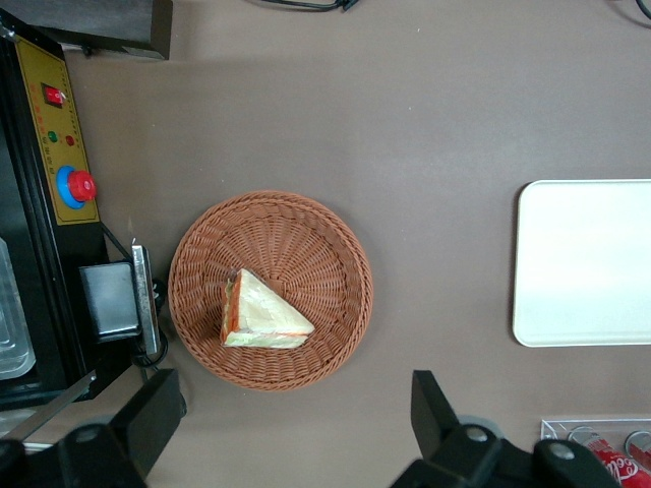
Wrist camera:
the round reddish-brown wicker basket seen at (306, 234) width: 29.0 cm
the round reddish-brown wicker basket seen at (306, 234) z distance from camera: 59.0 cm
range the round reddish-brown wicker basket seen at (306, 234) to the cream tray seen at (590, 264): 45.2 cm
